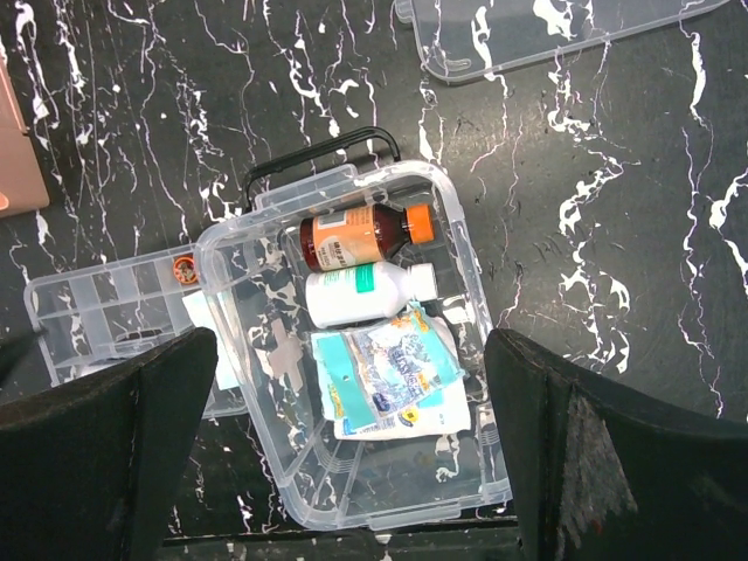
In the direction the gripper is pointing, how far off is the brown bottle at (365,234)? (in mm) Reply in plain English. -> Projected onto the approach axis, the distance from the fingertips to the brown bottle at (365,234) comes to 163 millimeters.
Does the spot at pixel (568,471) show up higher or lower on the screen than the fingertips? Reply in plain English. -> In the camera image, the spot at pixel (568,471) appears lower than the fingertips.
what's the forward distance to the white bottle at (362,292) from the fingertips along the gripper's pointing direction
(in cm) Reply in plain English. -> Projected onto the approach axis, the distance from the fingertips to the white bottle at (362,292) comes to 13.6 centimeters.
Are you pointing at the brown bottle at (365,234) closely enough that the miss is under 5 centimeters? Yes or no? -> no
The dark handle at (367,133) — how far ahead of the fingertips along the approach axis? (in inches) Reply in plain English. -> Along the tool axis, the dark handle at (367,133) sits beyond the tool tip by 9.5 inches.
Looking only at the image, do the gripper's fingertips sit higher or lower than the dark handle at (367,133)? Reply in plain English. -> The gripper's fingertips are lower in the image.
